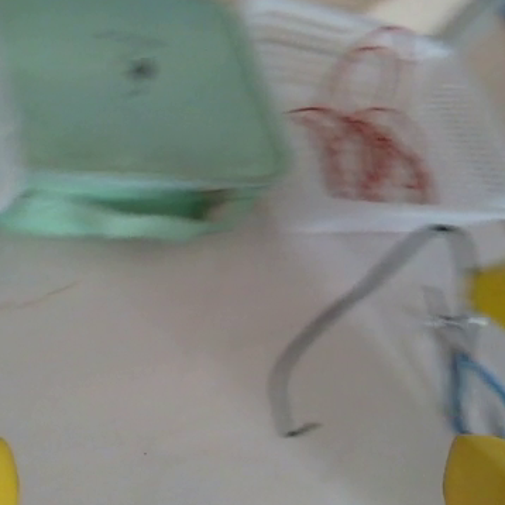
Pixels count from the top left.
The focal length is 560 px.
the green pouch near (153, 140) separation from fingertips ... 35.2 cm
